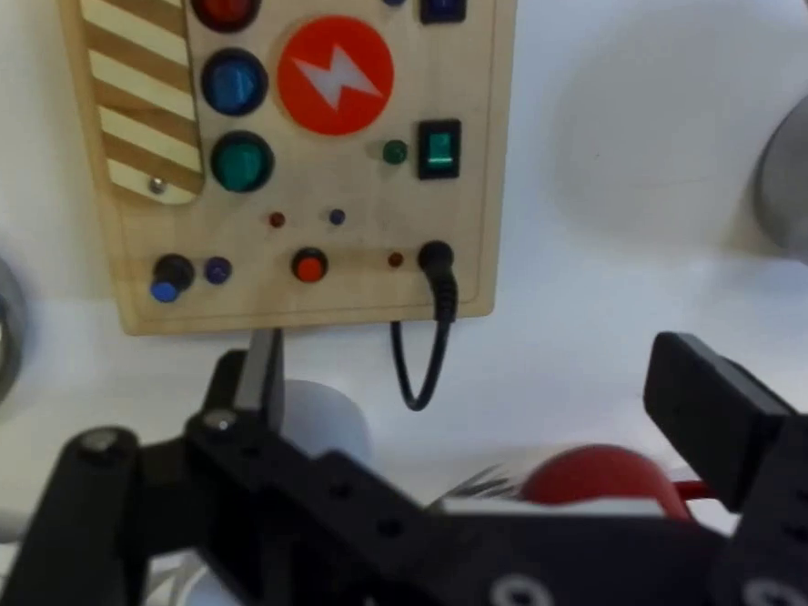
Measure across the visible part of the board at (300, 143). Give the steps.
Physical span ≈ 14.7 cm
Edges: (85, 143), (507, 143)
Span in pixels = 507 − 85 = 422 px
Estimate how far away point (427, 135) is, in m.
0.233
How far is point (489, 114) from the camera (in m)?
0.231
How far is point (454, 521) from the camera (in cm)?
8.7
